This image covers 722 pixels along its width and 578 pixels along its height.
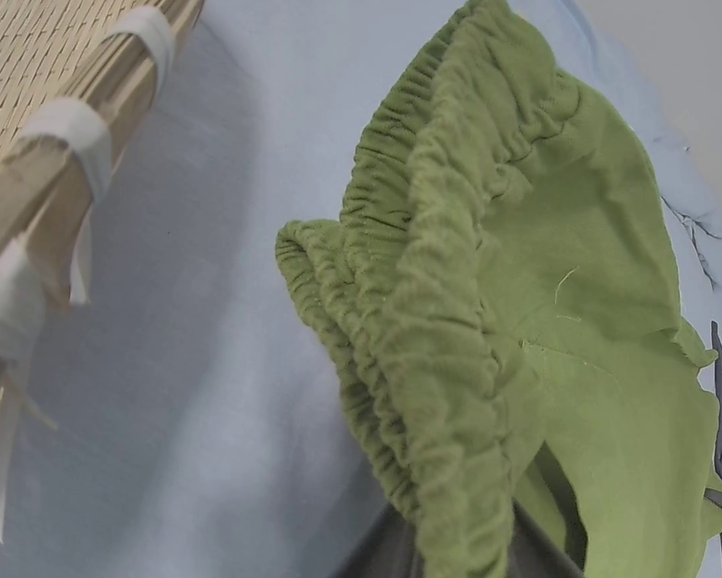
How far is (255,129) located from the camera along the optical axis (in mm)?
136

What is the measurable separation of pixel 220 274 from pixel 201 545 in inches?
3.23

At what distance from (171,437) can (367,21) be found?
244mm

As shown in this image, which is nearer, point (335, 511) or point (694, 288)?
point (335, 511)

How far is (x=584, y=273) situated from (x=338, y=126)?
129mm

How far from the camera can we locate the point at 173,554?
0.079m

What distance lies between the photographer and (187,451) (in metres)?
0.092

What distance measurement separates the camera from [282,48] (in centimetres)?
15.6

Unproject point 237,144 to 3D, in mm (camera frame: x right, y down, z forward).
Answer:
(-50, -55, 130)

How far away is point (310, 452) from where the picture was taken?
10.7 centimetres

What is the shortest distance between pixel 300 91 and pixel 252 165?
0.051m

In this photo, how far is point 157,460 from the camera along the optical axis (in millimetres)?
88

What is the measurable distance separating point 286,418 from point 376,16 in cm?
24.7

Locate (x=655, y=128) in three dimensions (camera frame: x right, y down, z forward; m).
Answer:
(0.494, -0.302, 0.429)

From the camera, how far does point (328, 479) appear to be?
106 millimetres

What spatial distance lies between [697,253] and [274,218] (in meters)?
0.925

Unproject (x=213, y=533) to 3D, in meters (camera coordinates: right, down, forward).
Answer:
(-0.047, 0.069, 0.086)

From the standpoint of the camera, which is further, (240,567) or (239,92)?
(239,92)

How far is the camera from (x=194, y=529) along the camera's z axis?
0.085 metres

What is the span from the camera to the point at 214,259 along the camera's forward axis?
0.114 m

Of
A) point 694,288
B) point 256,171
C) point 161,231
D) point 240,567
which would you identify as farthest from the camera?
point 694,288

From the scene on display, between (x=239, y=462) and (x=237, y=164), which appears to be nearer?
(x=239, y=462)

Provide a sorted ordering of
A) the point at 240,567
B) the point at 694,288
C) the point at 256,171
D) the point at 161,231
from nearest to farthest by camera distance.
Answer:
the point at 240,567 → the point at 161,231 → the point at 256,171 → the point at 694,288
